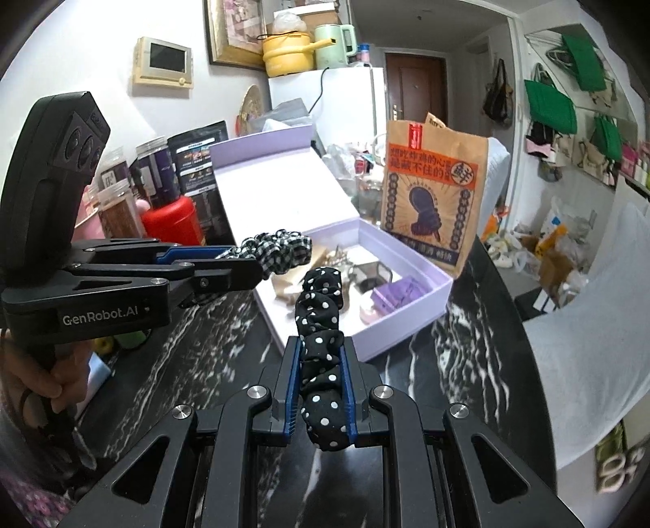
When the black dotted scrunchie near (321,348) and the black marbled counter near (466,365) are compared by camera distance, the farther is the black marbled counter.
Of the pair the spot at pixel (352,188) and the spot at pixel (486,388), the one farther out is the spot at pixel (352,188).
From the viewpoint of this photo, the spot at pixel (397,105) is 2937 mm away.
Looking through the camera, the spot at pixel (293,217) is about 415 mm away.
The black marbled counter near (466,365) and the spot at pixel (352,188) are 387 mm apart.
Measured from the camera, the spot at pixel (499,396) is 204 mm away.
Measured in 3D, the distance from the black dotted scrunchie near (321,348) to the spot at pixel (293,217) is 342 mm.
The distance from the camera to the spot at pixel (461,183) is 285 mm.
